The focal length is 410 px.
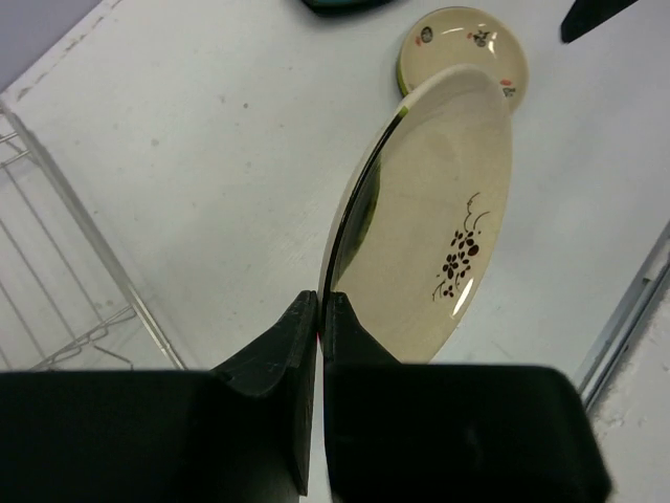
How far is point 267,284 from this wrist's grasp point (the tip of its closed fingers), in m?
0.297

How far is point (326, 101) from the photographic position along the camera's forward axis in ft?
1.560

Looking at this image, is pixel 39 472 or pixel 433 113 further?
pixel 433 113

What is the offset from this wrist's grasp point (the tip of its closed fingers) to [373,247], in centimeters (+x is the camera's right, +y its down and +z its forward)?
(2.1, -2.0, 3.1)

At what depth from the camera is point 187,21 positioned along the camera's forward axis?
47.1 cm

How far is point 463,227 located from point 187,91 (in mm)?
375

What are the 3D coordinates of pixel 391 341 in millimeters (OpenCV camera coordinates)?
(27, 42, 206)

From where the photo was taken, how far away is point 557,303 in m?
0.472

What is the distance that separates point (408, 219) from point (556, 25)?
50.1cm

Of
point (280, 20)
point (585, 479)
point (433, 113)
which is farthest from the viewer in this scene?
point (280, 20)

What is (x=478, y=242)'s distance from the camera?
0.769ft

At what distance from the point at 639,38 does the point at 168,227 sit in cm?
64.5

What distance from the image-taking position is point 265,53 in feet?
1.561

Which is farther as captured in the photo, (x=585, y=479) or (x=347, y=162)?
(x=347, y=162)

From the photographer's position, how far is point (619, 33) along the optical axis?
535mm

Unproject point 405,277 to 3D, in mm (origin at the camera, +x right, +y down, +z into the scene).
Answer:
(35, 10, 211)

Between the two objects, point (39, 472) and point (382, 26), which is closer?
point (39, 472)

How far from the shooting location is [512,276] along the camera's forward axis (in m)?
0.470

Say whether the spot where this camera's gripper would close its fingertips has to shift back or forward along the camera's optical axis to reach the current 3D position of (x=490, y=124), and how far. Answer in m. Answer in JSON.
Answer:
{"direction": "forward", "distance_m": 0.042}

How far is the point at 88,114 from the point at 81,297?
0.199 meters

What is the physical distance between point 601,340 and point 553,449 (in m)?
0.534

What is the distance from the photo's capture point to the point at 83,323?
0.411m

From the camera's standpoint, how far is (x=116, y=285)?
421 mm

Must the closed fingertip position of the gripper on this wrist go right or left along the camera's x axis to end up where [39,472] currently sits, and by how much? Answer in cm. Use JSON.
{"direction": "left", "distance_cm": 1.6}

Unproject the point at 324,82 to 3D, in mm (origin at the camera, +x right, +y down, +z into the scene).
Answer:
(-16, -205, 479)

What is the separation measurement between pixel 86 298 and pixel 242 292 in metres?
0.157

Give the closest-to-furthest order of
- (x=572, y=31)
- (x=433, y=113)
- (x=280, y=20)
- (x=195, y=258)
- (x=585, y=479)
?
(x=585, y=479) < (x=433, y=113) < (x=572, y=31) < (x=195, y=258) < (x=280, y=20)
